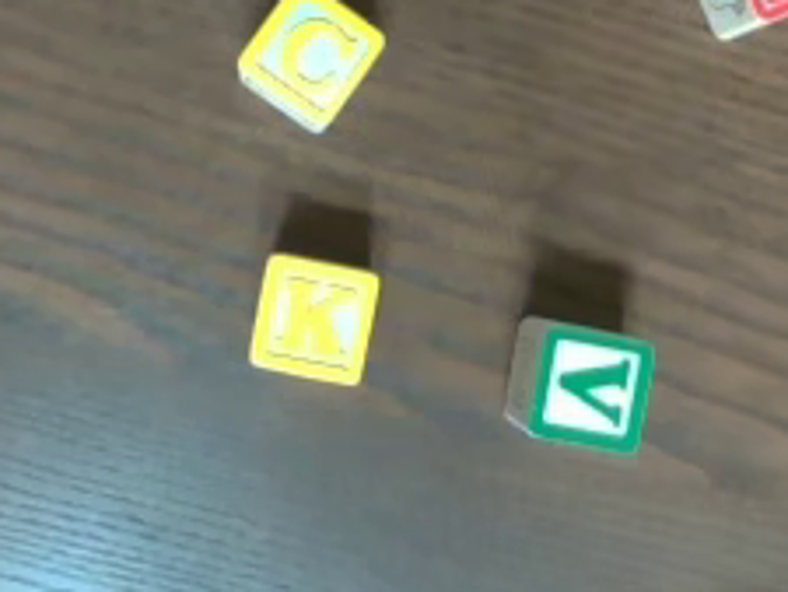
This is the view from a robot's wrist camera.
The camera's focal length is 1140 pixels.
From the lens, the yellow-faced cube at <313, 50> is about 30.4cm away.
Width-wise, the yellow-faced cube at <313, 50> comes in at 3.0cm.
